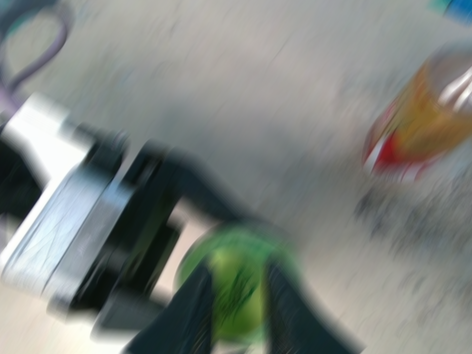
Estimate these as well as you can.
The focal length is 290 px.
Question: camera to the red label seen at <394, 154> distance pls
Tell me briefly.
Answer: It's 29 cm away.

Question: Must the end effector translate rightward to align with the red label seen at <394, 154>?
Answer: Yes

